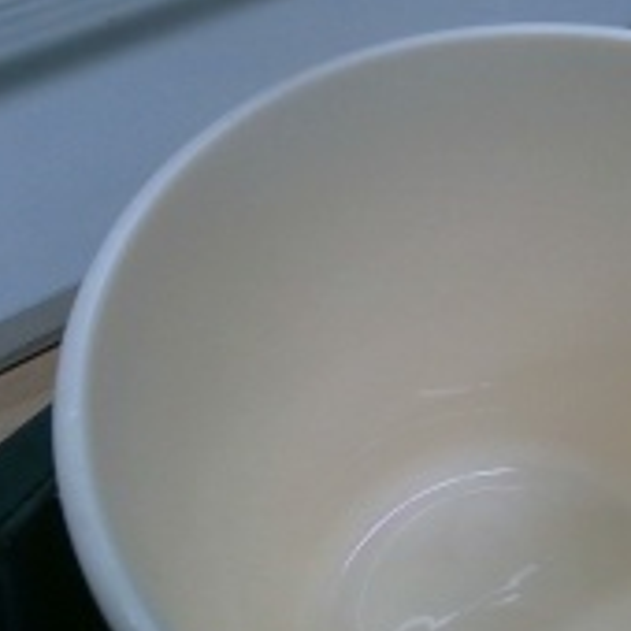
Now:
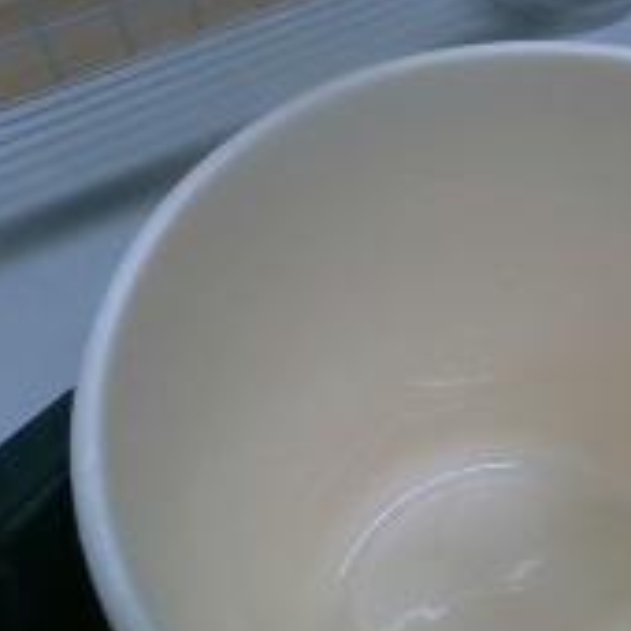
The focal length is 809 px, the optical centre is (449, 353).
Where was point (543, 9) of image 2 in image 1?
out of view
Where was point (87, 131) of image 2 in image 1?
out of view
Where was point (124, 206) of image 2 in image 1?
[6, 89]
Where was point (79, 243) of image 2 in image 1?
out of view
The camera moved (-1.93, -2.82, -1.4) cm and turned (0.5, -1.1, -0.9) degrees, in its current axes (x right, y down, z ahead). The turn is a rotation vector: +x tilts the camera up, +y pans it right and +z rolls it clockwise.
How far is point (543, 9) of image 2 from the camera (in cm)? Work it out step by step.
In image 1: out of view, so can't triangulate
Estimated depth ≈ 27.2 cm
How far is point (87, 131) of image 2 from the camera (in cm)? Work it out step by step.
In image 1: out of view, so can't triangulate
Estimated depth ≈ 25.1 cm
